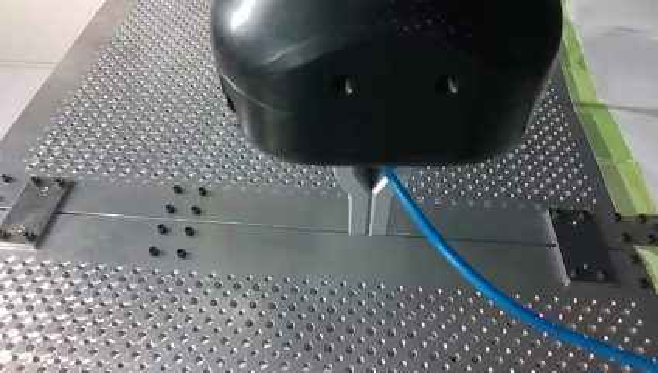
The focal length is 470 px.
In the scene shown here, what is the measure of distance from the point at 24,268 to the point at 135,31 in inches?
18.51

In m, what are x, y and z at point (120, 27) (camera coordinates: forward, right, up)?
(0.813, -0.368, 0.299)

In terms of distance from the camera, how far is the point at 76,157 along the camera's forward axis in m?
0.609

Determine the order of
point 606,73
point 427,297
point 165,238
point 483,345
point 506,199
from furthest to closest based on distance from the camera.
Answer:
point 606,73 → point 506,199 → point 165,238 → point 427,297 → point 483,345

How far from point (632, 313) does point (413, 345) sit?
23.4cm

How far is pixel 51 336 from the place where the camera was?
1.487 ft

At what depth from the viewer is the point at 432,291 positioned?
0.496 m

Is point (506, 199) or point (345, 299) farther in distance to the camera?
point (506, 199)

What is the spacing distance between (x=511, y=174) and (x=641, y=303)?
204 millimetres

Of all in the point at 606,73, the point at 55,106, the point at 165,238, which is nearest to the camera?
the point at 165,238

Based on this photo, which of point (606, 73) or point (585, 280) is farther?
point (606, 73)

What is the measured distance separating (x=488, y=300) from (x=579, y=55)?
0.522 meters

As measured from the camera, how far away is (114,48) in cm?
77.1

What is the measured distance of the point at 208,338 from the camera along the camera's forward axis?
0.458 meters

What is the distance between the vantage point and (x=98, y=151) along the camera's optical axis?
61.7 cm

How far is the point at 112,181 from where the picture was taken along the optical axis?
0.584 meters

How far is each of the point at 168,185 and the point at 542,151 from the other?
0.490m

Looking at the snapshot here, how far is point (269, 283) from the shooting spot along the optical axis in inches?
19.55

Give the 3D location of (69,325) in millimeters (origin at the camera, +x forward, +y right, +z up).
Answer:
(461, -258, -121)

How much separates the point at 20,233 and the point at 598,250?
0.644m

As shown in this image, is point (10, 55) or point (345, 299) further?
point (10, 55)

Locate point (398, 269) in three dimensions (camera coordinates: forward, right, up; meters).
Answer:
(0.512, 0.069, -0.074)

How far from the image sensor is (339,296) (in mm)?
490
